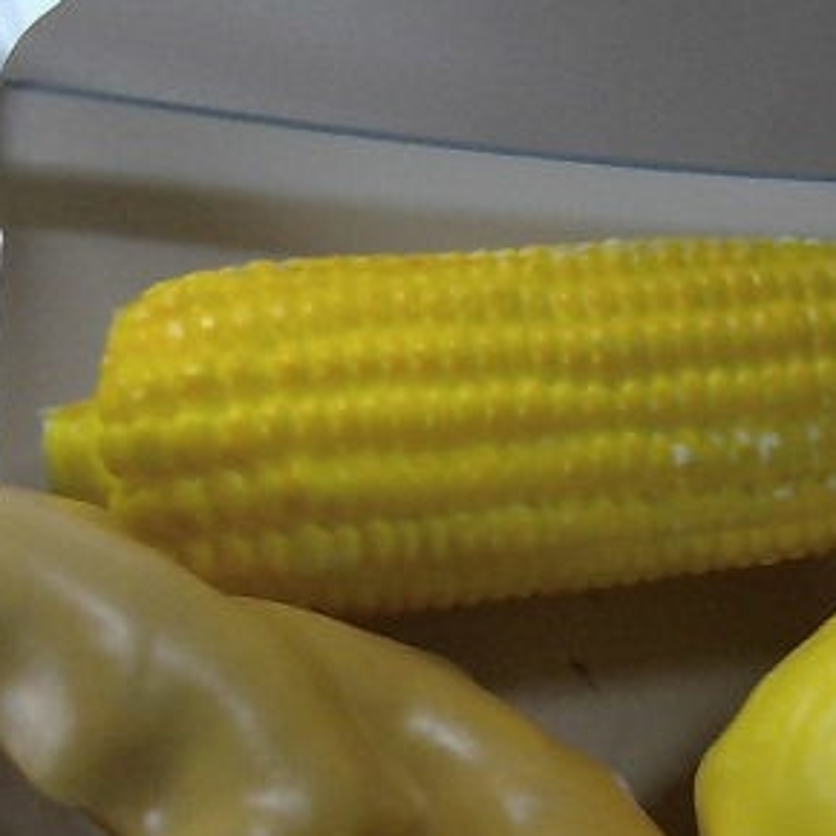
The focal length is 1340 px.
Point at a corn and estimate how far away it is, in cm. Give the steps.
Location: (425, 428)
Endpoints: (664, 241), (683, 572)
Size in the image = √((683 - 664)² + (572 - 241)²) = 332 px
Actual size ≈ 4.5 cm
Distance = focal length · actual size / size in the image = 1340 · 4.5 / 332 = 18.2 cm
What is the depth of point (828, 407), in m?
0.177
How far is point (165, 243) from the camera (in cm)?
22.0
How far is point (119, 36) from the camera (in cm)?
57.9
